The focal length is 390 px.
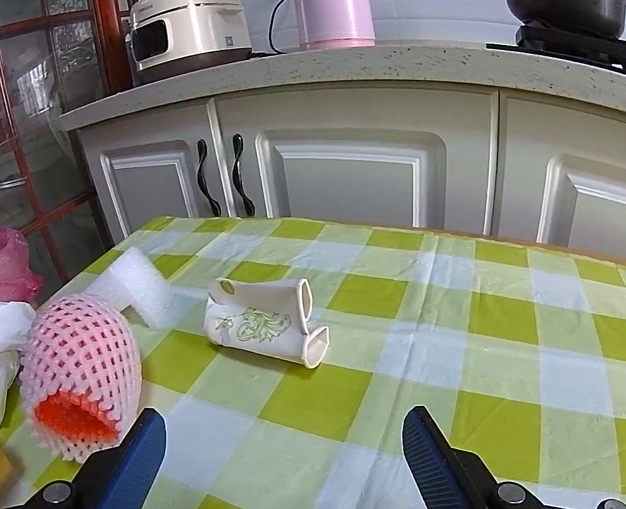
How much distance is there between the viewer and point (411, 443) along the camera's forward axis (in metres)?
0.106

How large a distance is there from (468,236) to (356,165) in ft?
0.562

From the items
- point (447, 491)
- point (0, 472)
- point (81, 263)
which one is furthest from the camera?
point (81, 263)

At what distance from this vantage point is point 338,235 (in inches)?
16.73

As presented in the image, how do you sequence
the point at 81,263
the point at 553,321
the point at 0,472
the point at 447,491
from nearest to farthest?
the point at 447,491 < the point at 0,472 < the point at 553,321 < the point at 81,263

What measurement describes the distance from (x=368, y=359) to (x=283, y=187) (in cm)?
35.6

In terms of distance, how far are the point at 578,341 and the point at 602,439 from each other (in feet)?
0.299

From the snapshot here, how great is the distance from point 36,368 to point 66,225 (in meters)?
0.835

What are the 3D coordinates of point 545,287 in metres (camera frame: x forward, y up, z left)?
(0.307, -0.022, -0.210)

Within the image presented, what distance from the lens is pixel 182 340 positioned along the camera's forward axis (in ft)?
0.957

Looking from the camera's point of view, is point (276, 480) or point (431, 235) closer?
point (276, 480)

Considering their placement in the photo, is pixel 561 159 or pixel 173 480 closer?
pixel 173 480

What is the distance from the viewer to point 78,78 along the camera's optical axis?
2.664 ft

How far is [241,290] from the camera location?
0.258 meters

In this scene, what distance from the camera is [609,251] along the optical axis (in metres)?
0.376

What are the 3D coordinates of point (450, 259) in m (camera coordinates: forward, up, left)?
(0.360, -0.002, -0.132)

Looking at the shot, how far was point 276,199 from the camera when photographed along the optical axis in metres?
0.573

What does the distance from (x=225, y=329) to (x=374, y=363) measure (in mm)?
103

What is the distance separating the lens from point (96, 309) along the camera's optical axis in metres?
0.215

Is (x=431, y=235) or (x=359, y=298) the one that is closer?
(x=359, y=298)

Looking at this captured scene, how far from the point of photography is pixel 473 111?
0.390 m

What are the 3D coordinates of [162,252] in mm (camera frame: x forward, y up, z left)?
(441, 5, 178)

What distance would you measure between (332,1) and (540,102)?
15.52 inches
